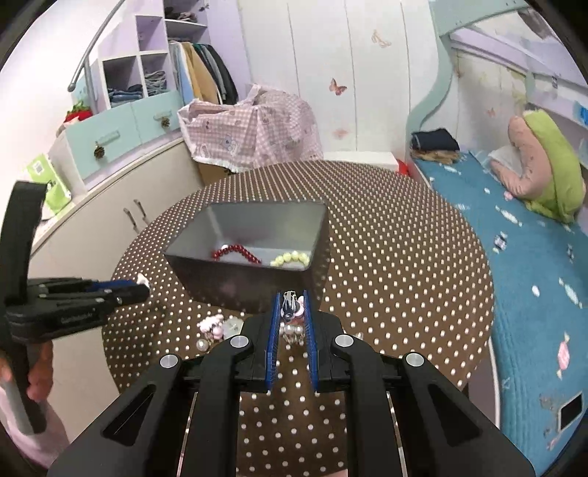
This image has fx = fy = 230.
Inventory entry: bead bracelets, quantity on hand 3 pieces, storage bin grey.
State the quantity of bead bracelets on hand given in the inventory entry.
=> The inventory entry lists 3 pieces on hand.
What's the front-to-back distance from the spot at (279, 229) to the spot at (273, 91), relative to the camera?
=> The gap is 1077 millimeters.
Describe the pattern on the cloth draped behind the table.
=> It has a small pink and white checked pattern.
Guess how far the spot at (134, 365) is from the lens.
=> It's roughly 169 millimeters from the lens.
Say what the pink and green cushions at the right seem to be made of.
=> They seem to be made of soft fabric with padding inside.
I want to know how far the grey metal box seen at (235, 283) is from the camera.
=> I'd say 186 millimeters.
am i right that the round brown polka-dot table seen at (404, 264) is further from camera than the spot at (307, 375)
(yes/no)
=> yes
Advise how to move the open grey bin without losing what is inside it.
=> Hold it firmly by its sides and keep it level so the beaded items inside don't spill out.
